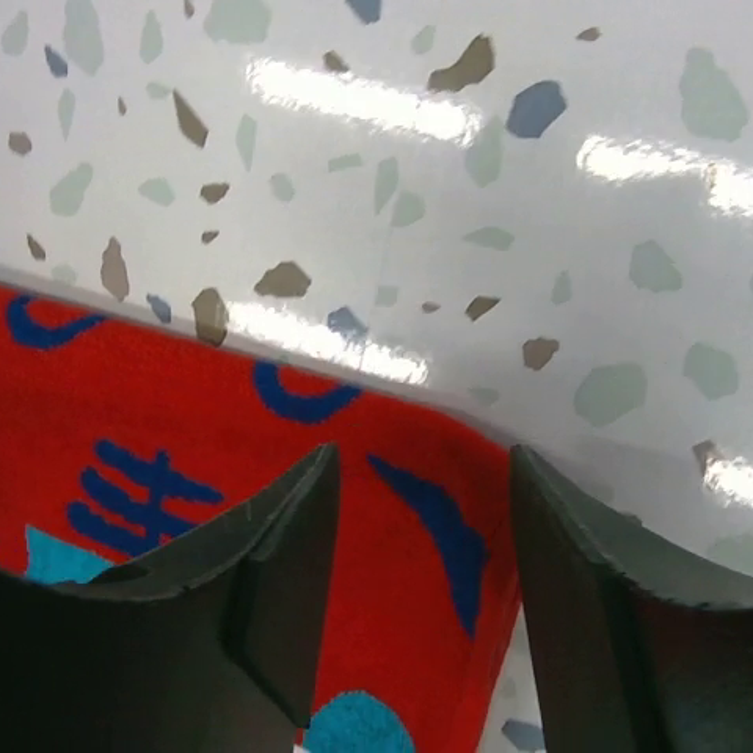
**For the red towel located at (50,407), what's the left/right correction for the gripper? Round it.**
Estimate: 5 in to the left.

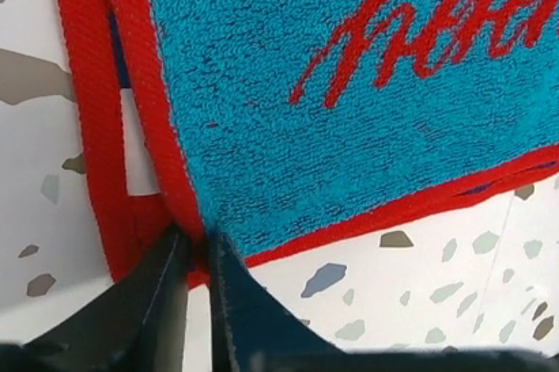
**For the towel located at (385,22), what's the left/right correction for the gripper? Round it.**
Estimate: 2 in to the right.

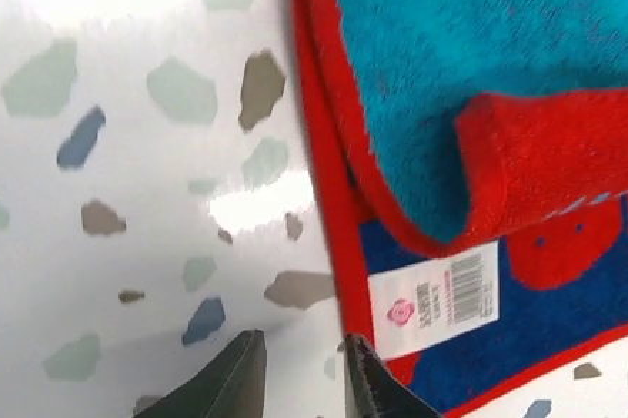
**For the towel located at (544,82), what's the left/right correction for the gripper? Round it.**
Estimate: 3 in to the right.

